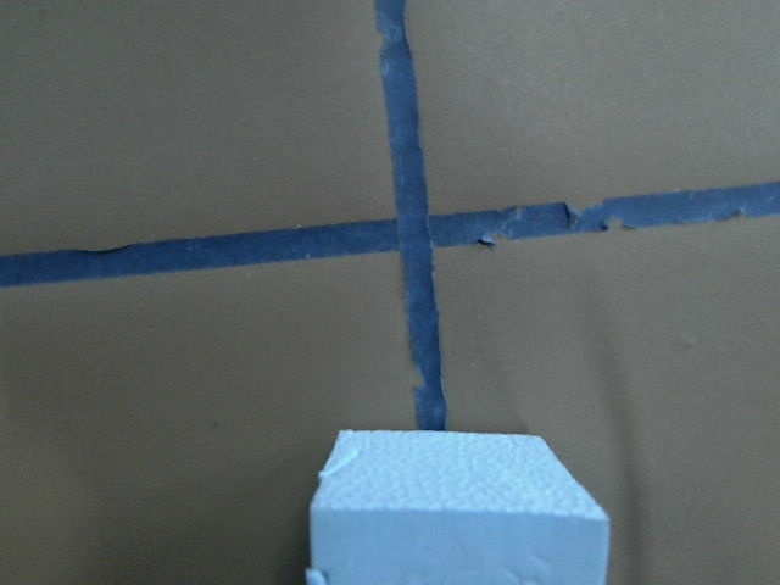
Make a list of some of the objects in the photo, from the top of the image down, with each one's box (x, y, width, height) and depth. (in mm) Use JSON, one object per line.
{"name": "blue tape", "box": [375, 0, 72, 430], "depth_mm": 170}
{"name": "blue tape", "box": [0, 183, 780, 105], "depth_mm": 169}

